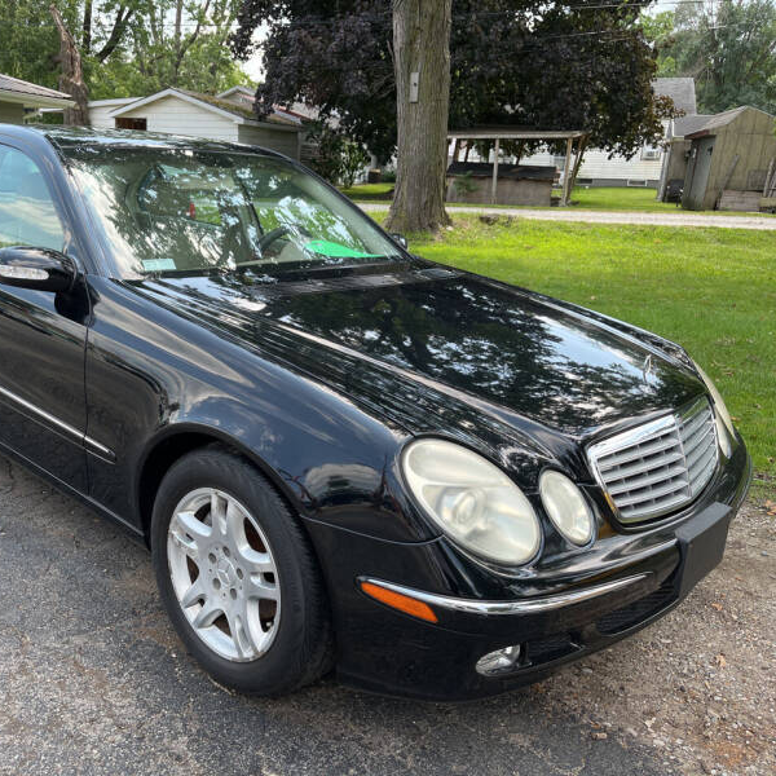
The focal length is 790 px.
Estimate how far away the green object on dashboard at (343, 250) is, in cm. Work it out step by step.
Endpoints: (308, 241), (376, 257)
True span ≈ 31.2 cm
Apparent span = sqrt((376 - 308)^2 + (257 - 241)^2) = 70 px
Distance from the camera = focal length * true span / apparent span = 790 * 31.2 / 70 = 352.1 cm
